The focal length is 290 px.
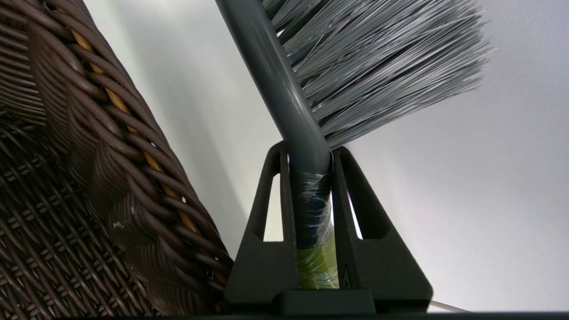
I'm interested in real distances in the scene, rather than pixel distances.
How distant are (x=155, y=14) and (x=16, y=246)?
173mm

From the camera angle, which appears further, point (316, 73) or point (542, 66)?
point (542, 66)

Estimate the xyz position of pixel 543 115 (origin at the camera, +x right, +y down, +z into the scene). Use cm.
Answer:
(13.7, -2.6, 15.2)

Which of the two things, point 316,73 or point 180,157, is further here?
point 180,157

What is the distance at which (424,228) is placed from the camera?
0.756 ft

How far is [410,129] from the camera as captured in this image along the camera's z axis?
20.8 centimetres

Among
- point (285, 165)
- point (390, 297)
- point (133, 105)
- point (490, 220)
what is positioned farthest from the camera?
point (490, 220)

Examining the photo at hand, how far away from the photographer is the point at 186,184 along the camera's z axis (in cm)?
8.7

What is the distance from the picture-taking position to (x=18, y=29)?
3.75 inches

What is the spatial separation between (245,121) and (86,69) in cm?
14.9

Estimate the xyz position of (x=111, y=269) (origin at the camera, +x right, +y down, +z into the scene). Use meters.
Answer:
(-0.096, 0.057, 0.153)

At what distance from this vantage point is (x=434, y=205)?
8.49 inches

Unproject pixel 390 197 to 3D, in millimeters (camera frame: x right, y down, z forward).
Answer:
(88, 29, 246)

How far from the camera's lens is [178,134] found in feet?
0.666

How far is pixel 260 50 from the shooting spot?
0.323 ft

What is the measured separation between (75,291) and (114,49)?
0.151 meters

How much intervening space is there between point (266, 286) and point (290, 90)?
0.065 meters

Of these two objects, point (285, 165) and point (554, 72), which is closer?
point (285, 165)

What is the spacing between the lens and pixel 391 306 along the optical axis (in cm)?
6.3

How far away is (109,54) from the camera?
83mm

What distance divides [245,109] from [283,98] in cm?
13.5

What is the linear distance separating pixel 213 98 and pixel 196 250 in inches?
6.14

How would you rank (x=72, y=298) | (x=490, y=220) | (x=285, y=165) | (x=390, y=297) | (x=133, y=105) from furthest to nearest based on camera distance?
(x=490, y=220), (x=72, y=298), (x=285, y=165), (x=133, y=105), (x=390, y=297)
